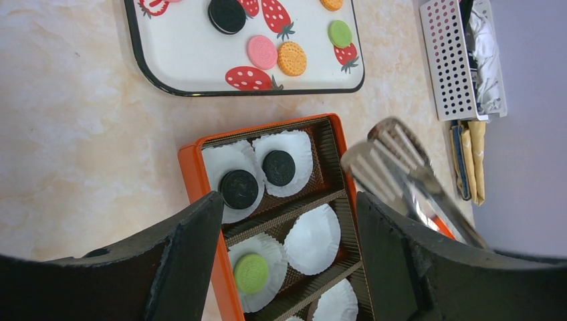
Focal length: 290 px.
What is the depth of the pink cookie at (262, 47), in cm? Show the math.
True size ≈ 4.7 cm
Endpoints: (262, 35), (262, 69)
Apparent size = 69 - 35 = 34 px
Distance = focal length * true size / apparent size = 290 * 4.7 / 34 = 40.1 cm
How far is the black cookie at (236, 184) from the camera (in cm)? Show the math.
True size ≈ 4.5 cm
Endpoints: (230, 172), (248, 206)
Apparent size = sqrt((248 - 230)^2 + (206 - 172)^2) = 38 px
Distance = focal length * true size / apparent size = 290 * 4.5 / 38 = 34.3 cm
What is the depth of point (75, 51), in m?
0.263
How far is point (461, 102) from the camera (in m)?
0.623
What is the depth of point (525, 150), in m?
0.702
